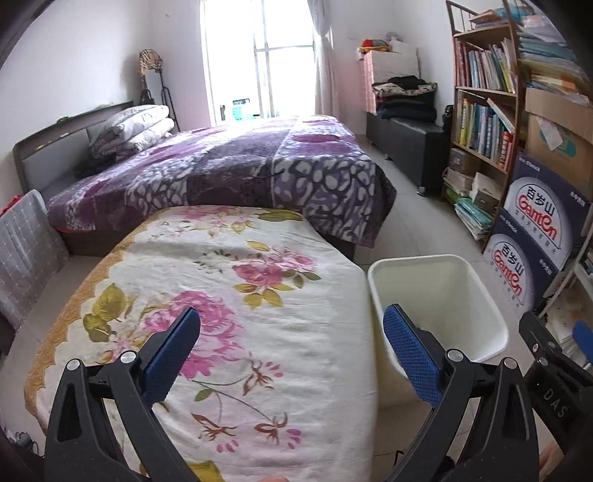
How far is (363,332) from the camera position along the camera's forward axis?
0.28m

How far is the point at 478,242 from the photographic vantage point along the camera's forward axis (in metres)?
0.79

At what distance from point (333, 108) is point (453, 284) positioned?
7.456ft

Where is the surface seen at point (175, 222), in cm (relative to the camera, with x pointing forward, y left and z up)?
(53.2, 29.9, 5.9)

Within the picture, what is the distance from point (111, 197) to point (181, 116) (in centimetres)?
222.7

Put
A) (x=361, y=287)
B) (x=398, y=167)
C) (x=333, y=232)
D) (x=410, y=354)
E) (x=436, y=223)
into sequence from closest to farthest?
1. (x=410, y=354)
2. (x=361, y=287)
3. (x=333, y=232)
4. (x=436, y=223)
5. (x=398, y=167)

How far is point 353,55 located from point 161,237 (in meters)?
2.52

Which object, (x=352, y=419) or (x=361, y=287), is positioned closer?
(x=352, y=419)

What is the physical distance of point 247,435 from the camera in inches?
6.96

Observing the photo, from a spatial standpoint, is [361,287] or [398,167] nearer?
[361,287]

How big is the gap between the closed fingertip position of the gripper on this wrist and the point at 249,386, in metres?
0.17

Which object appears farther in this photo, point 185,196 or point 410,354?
point 185,196

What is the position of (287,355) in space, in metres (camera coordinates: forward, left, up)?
(0.261, 0.006, -0.136)

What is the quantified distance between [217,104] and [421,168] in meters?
2.43

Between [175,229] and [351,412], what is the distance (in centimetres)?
51.0

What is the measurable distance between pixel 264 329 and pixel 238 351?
1.90 inches

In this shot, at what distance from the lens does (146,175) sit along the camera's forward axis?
0.69 metres

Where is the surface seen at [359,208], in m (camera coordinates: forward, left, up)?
(0.552, -0.170, 0.094)

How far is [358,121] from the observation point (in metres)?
2.19

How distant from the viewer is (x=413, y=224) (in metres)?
0.94

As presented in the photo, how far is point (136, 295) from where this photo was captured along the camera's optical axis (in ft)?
1.14

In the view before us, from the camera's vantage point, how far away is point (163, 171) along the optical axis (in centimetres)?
68.7

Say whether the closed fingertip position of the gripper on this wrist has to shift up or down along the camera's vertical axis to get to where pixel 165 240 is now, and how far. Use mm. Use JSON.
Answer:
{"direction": "up", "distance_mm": 46}

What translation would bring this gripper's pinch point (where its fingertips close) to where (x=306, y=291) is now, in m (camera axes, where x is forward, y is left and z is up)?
(0.211, -0.022, -0.036)

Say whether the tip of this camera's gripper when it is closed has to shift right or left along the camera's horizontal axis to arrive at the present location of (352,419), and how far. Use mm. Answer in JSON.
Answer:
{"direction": "right", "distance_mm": 65}

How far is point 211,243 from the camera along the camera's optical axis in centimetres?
44.5

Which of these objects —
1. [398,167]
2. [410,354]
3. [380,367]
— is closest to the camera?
[410,354]
